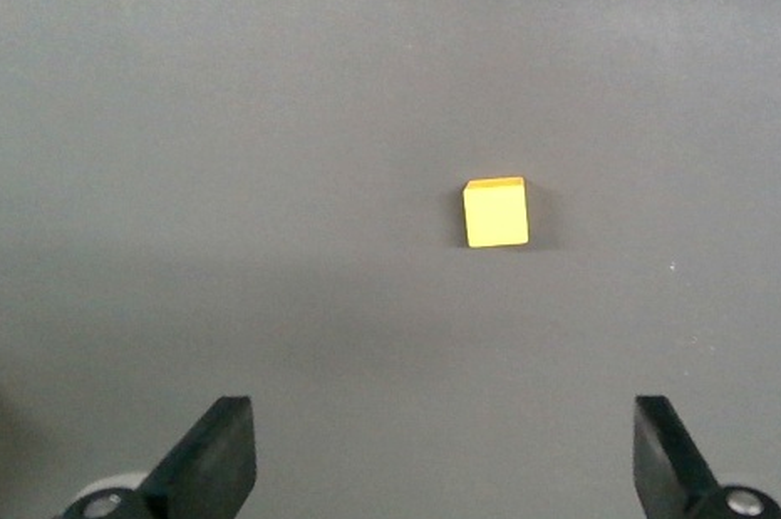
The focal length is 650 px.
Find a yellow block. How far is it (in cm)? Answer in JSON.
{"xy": [496, 220], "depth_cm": 54.0}
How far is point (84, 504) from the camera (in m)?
0.104
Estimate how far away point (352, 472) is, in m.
0.642
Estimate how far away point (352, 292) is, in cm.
61.4
